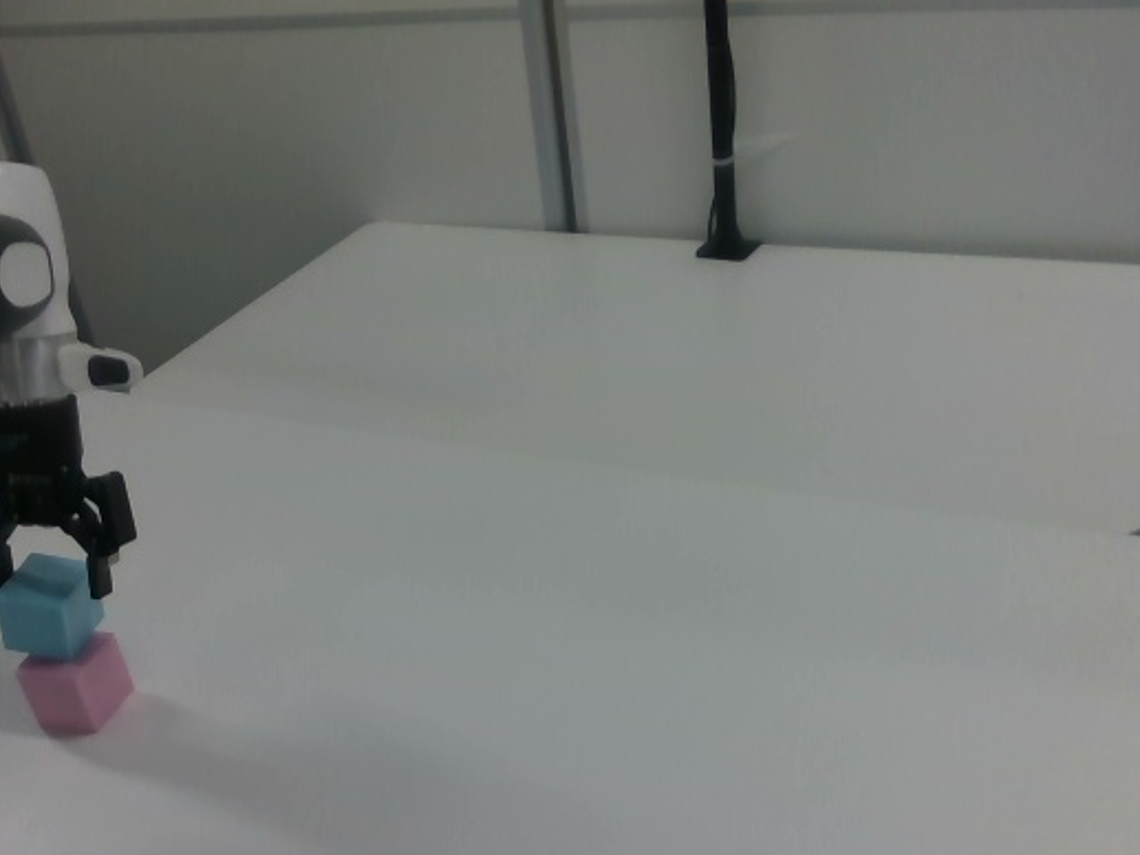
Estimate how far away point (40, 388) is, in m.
1.033
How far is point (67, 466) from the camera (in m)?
1.068
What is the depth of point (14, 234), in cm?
95.1
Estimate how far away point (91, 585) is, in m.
1.092
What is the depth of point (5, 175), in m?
0.986
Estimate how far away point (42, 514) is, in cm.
108.5
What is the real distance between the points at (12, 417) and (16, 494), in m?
0.073
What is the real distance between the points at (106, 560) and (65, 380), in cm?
15.2
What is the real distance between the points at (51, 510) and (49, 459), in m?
0.044
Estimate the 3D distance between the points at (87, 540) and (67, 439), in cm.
8.3
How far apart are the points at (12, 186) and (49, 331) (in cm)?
11.1
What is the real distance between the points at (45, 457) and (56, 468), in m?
0.018
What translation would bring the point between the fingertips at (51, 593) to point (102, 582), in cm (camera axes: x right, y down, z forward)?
5.0, -1.0, -2.5
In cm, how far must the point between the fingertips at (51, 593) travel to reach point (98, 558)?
6.5
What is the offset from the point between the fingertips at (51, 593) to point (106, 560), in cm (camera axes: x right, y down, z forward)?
5.4, -2.8, -2.5
